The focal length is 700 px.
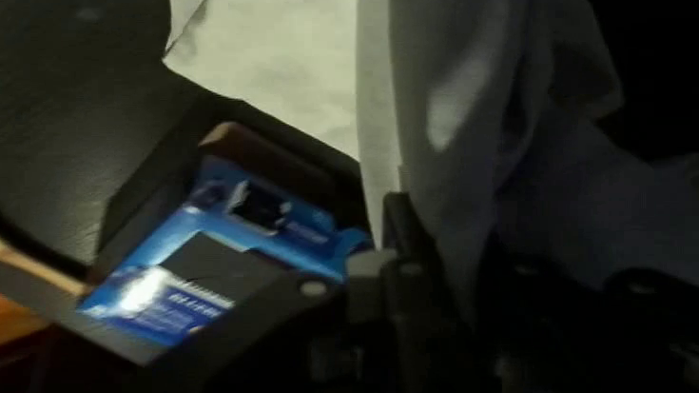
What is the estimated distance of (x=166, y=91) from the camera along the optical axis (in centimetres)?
31.5

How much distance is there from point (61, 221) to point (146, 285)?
0.069 meters

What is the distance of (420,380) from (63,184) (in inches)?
12.74

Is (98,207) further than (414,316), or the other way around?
(98,207)

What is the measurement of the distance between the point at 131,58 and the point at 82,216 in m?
0.131

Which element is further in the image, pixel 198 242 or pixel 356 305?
pixel 198 242

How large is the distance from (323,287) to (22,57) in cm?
24.1

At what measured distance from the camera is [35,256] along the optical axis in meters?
0.402

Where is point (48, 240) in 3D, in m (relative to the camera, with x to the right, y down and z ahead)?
(-0.181, 0.026, 0.412)

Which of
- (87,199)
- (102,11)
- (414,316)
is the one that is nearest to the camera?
(414,316)

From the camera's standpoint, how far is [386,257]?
0.142 metres

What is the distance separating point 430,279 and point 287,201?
213 mm

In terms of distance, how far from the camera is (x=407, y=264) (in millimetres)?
131

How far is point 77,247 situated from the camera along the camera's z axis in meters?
0.419

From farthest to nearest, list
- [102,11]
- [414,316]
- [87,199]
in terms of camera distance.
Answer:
[87,199] → [102,11] → [414,316]

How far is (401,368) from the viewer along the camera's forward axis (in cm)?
9.6

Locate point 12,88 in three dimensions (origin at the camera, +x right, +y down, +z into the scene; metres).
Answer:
(-0.157, -0.051, 0.314)

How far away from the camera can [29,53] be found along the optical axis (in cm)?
29.8

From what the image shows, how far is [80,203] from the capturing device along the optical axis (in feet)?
1.255

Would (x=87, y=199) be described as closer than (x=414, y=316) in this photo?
No

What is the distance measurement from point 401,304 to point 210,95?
0.225 m

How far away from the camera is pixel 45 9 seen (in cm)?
27.9

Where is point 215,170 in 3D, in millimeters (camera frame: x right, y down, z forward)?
(-62, -12, 321)
